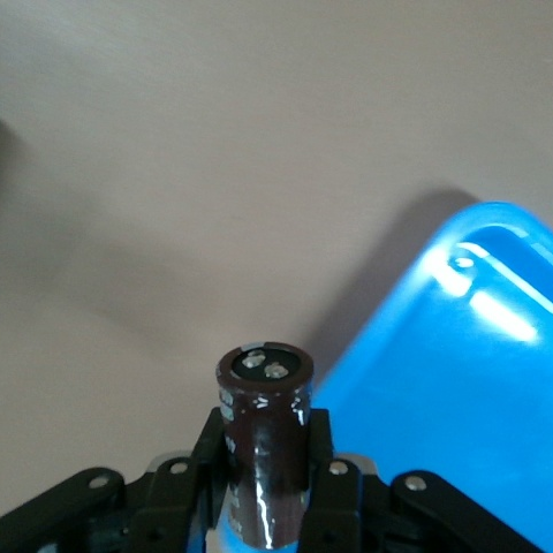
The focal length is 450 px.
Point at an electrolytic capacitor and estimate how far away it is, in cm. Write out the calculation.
Position in the image: (265, 442)
Endpoints: (226, 446), (308, 446)
Apparent span = 308 - 226 = 82 px
Physical span: about 2.5 cm
Distance from the camera = focal length * physical span / apparent span = 450 * 2.5 / 82 = 13.7 cm
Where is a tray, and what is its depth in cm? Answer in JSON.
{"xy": [524, 381], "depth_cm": 28.5}
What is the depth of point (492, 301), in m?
0.27
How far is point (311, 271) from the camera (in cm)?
25.8
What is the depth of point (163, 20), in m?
0.22
